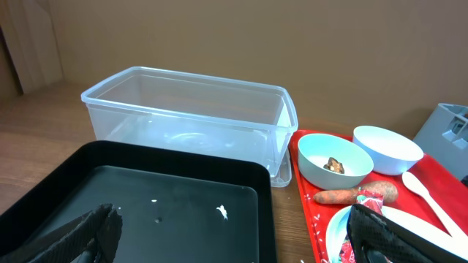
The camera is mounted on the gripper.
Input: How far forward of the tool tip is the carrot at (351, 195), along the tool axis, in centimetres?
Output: 19.5 centimetres
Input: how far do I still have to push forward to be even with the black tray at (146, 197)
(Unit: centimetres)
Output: 17.5 centimetres
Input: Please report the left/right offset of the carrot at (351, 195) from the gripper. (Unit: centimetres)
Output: 16.8 centimetres right
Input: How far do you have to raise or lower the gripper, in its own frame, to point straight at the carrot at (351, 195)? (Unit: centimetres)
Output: 15.9 centimetres down
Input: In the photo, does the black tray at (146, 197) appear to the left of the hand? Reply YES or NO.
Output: YES
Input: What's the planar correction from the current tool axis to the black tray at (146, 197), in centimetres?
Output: 11.7 centimetres left; 14.6 centimetres down
